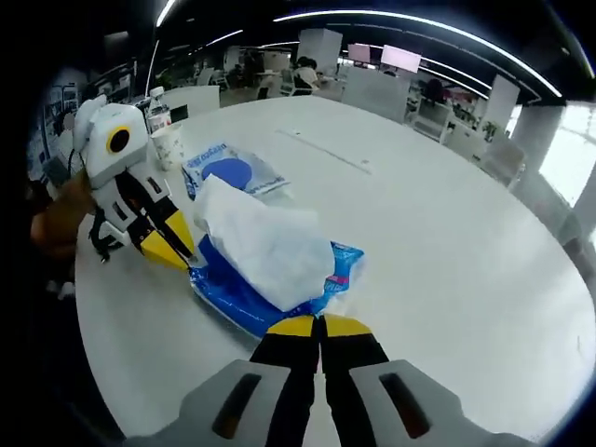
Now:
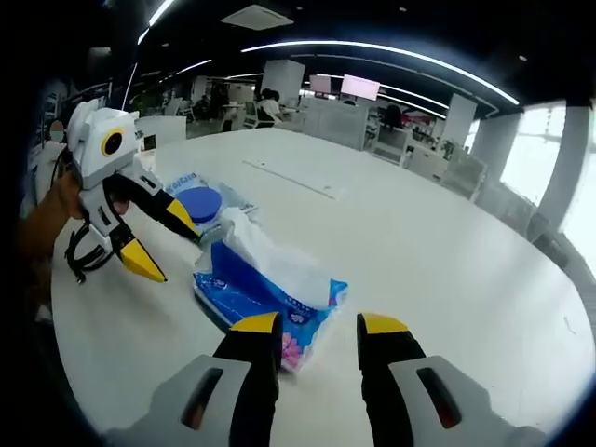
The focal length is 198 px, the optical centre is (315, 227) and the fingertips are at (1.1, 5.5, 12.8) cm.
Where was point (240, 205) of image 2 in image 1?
[270, 178]
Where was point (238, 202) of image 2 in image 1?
[269, 175]
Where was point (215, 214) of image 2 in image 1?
[243, 187]
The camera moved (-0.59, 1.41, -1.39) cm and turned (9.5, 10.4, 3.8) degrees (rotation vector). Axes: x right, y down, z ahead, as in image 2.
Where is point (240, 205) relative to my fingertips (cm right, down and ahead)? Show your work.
Same point in image 1: (270, 178)
Lens distortion: too large to triangulate
Depth ≈ 29.3 cm
Right of the camera ≈ -11.7 cm
Down from the camera ≈ -3.5 cm
Offset = (right, down, depth) - fingertips = (-11.7, -3.5, 29.3) - (1.1, 5.5, 12.8) = (-12.8, -9.0, 16.5) cm
If I closed now, would that point be between the fingertips? no
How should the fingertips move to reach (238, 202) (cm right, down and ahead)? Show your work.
Same point in image 1: (269, 175)
Lens distortion: too large to triangulate
Depth ≈ 29.9 cm
Right of the camera ≈ -12.2 cm
Down from the camera ≈ -4.0 cm
Offset = (right, down, depth) - fingertips = (-12.2, -4.0, 29.9) - (1.1, 5.5, 12.8) = (-13.3, -9.5, 17.1) cm
If I closed now, would that point be between the fingertips? no
